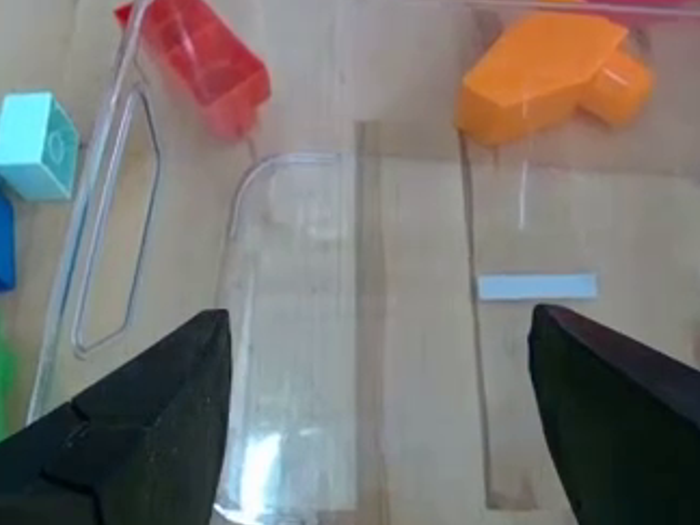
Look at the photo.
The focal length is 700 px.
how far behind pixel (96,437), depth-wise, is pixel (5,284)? 19.8 cm behind.
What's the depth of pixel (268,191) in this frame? Roughly 28.7 cm.
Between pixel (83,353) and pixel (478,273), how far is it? About 15.3 cm apart.
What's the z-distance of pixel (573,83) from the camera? It's 27.1 cm away.
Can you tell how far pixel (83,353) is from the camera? 26.2 cm, roughly.
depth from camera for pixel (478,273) 27.3 cm.
